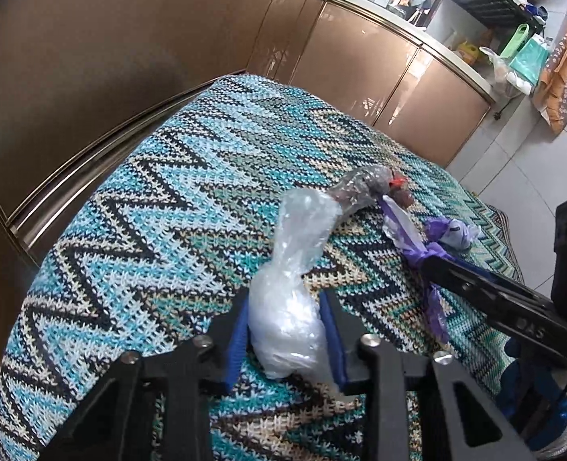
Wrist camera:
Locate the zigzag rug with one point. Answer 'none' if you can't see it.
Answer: (150, 220)
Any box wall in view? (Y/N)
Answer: N
